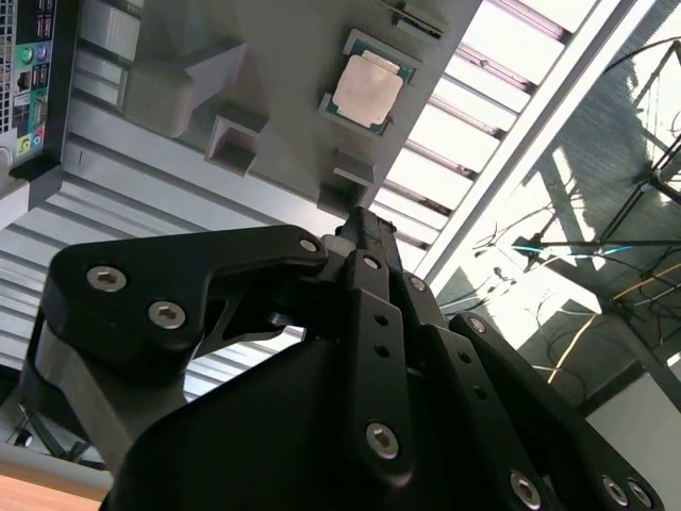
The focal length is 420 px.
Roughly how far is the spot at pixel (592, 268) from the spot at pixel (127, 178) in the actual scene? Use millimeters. My estimate is 1416mm.
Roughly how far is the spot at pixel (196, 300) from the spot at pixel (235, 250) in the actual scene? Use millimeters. My estimate is 21mm.
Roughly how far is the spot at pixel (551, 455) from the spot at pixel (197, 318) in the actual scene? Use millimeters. My estimate is 79mm.
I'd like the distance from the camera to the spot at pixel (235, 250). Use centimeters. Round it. Maybe 10cm.
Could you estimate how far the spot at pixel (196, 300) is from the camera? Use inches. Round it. Estimated at 3in.
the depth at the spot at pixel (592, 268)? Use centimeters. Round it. 136cm from the camera.
